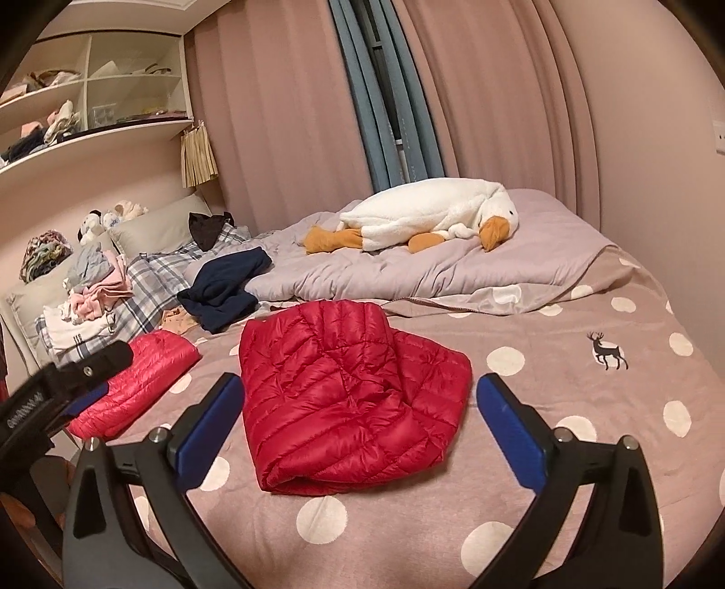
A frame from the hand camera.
What's the distance to point (423,222) from the camera position?
[A] 47 inches
[B] 30 inches
Answer: B
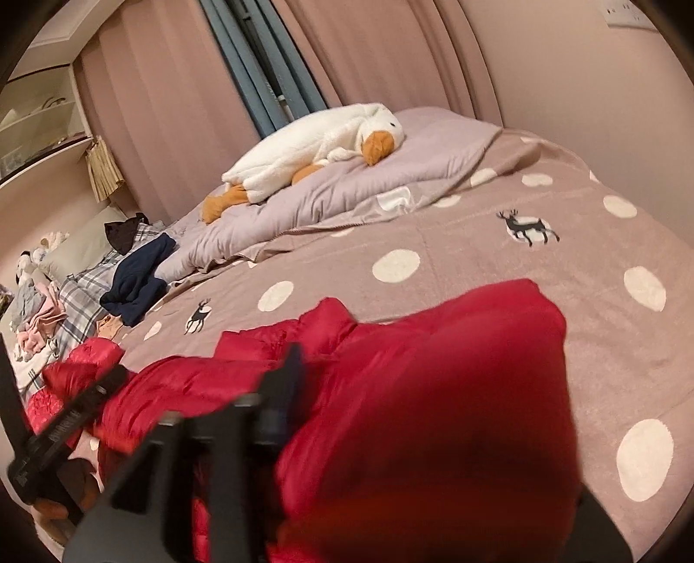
What's the distance to point (143,233) from the camera position?
[A] 21 inches
[B] 46 inches
Answer: B
